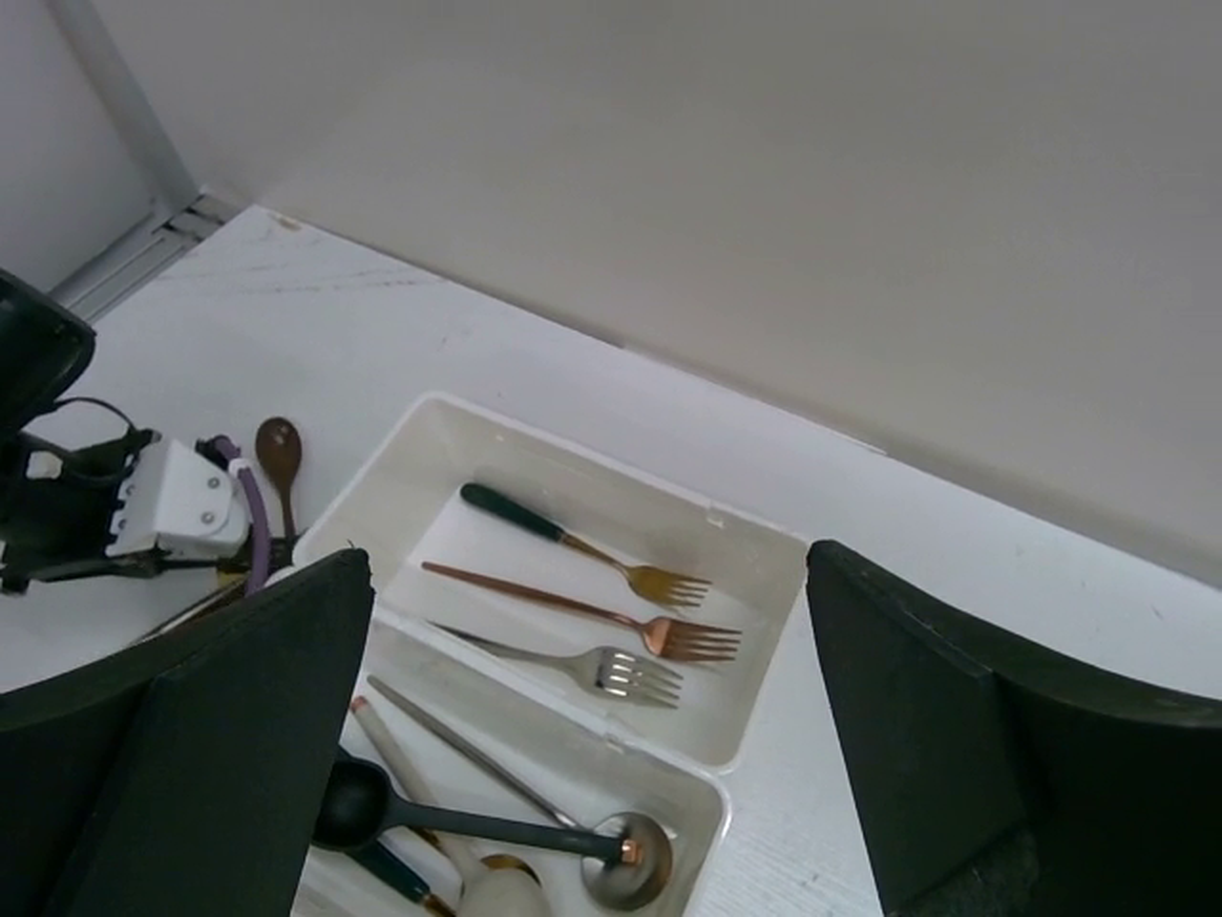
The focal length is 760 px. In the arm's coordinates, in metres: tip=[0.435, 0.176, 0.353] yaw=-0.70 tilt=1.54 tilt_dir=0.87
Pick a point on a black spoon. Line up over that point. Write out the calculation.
Black spoon: pixel (363, 807)
Going straight down, the gripper lands at: (613, 868)
Gap right in the image ≈ -0.132 m
Gap up in the image ≈ 0.026 m
Image right, in the arm's axes = (cos(yaw), sin(yaw)) = (cos(-0.70), sin(-0.70)) = (0.765, -0.644)
Image up, in the arm's axes = (-sin(yaw), cos(yaw)) = (0.644, 0.765)
Move = gap right × image right + gap up × image up = -0.132 × (0.765, -0.644) + 0.026 × (0.644, 0.765) = (-0.084, 0.105) m
New position = tip + move = (0.435, 0.176) + (-0.084, 0.105) = (0.351, 0.281) m
Distance to move = √((-0.084)² + 0.105²) = 0.134 m
Lined up to begin with (within 0.02 m)? 0.134 ≥ 0.02, so no
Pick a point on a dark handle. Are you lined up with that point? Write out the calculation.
Dark handle: pixel (478, 495)
Going straight down, the gripper lands at: (613, 868)
Gap right in the image ≈ -0.095 m
Gap up in the image ≈ 0.235 m
Image right, in the arm's axes = (cos(yaw), sin(yaw)) = (cos(-0.70), sin(-0.70)) = (0.765, -0.644)
Image up, in the arm's axes = (-sin(yaw), cos(yaw)) = (0.644, 0.765)
Move = gap right × image right + gap up × image up = -0.095 × (0.765, -0.644) + 0.235 × (0.644, 0.765) = (0.079, 0.241) m
New position = tip + move = (0.435, 0.176) + (0.079, 0.241) = (0.514, 0.417) m
Distance to move = √(0.079² + 0.241²) = 0.254 m
Lined up (within 0.02 m)? 0.254 ≥ 0.02, so no
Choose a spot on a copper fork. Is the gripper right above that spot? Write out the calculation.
Copper fork: pixel (673, 591)
Going straight down, the gripper lands at: (613, 868)
Gap right in the image ≈ 0.039 m
Gap up in the image ≈ 0.162 m
Image right, in the arm's axes = (cos(yaw), sin(yaw)) = (cos(-0.70), sin(-0.70)) = (0.765, -0.644)
Image up, in the arm's axes = (-sin(yaw), cos(yaw)) = (0.644, 0.765)
Move = gap right × image right + gap up × image up = 0.039 × (0.765, -0.644) + 0.162 × (0.644, 0.765) = (0.134, 0.099) m
New position = tip + move = (0.435, 0.176) + (0.134, 0.099) = (0.569, 0.275) m
Distance to move = √(0.134² + 0.099²) = 0.167 m
Lined up (within 0.02 m)? 0.167 ≥ 0.02, so no
